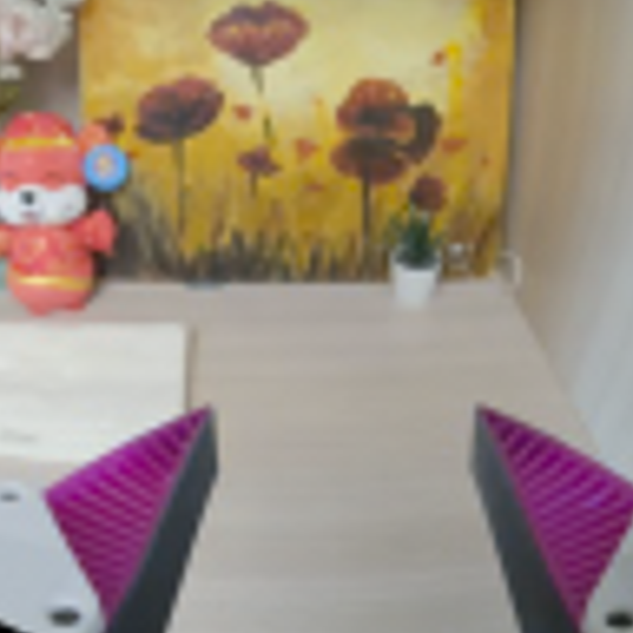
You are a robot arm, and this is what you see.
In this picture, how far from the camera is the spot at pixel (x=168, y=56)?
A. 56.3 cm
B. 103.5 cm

A. 56.3 cm

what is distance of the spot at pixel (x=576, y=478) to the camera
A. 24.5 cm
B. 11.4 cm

B. 11.4 cm

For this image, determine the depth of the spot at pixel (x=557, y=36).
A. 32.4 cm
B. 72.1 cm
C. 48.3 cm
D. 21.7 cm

C. 48.3 cm

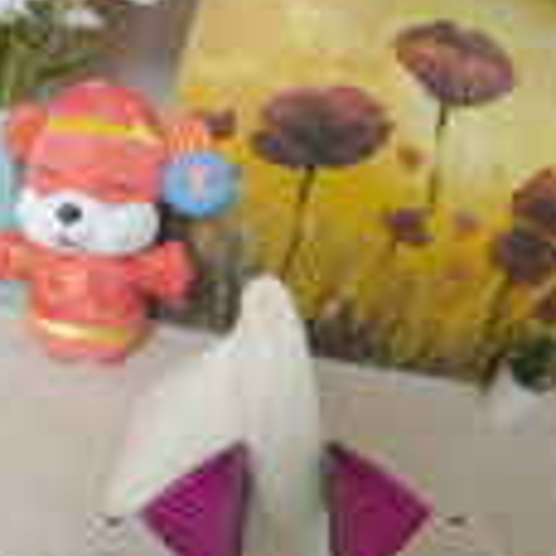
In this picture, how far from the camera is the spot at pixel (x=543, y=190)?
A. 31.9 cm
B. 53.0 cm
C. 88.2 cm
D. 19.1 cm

A. 31.9 cm

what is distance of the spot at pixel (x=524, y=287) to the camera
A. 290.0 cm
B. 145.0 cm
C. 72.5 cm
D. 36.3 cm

D. 36.3 cm

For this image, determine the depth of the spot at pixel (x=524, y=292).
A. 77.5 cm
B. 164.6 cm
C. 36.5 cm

C. 36.5 cm

